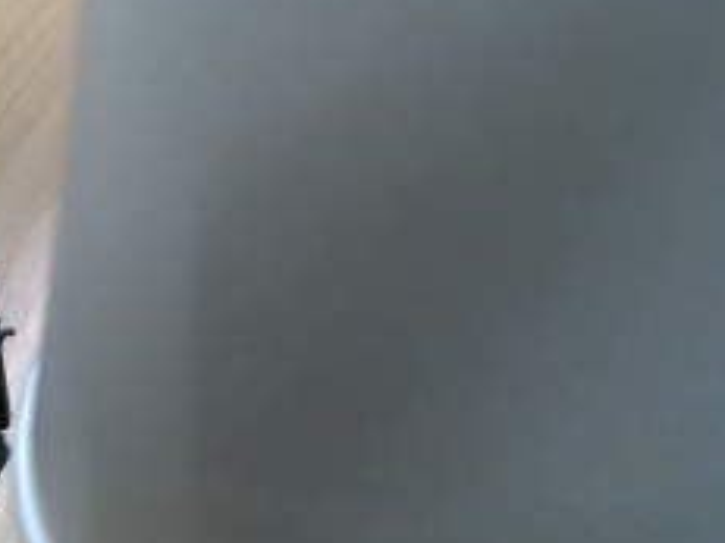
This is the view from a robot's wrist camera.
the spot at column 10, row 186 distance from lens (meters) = 0.196
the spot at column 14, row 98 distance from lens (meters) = 0.217
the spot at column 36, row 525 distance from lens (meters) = 0.144
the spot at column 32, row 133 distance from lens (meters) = 0.211
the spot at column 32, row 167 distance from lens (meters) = 0.203
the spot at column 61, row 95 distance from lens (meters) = 0.225
